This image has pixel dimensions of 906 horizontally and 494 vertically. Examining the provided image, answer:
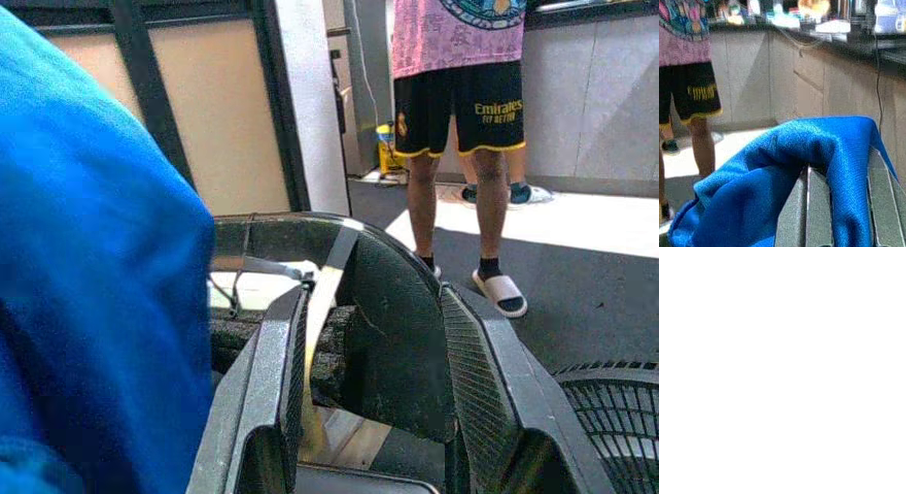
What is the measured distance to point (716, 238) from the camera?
112 millimetres

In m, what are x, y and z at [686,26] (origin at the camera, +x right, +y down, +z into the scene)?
(-0.320, -0.328, 1.069)

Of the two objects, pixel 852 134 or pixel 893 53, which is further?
pixel 893 53

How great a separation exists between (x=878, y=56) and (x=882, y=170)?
82.8 cm

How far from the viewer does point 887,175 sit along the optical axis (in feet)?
0.28

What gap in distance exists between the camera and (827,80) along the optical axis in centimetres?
122.3

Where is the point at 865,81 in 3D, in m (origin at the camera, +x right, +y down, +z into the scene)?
(0.257, -0.129, 0.964)

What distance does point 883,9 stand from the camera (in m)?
1.38

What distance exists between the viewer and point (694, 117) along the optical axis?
3.874ft

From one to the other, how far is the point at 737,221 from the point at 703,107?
3.626 feet

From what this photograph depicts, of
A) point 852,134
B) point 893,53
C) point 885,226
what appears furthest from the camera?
point 893,53

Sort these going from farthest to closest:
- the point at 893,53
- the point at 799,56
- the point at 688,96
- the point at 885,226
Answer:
1. the point at 799,56
2. the point at 688,96
3. the point at 893,53
4. the point at 885,226

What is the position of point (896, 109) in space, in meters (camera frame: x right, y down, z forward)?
(0.307, -0.037, 0.835)

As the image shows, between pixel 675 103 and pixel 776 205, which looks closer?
pixel 776 205

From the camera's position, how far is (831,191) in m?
0.08

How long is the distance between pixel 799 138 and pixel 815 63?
1.25m

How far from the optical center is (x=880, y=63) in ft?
2.83

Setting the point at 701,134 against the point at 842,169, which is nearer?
the point at 842,169

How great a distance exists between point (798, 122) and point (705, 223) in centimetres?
4.8

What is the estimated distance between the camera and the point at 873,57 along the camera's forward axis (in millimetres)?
880

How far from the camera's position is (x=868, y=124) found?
10.2 centimetres

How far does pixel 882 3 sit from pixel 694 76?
34.86 inches
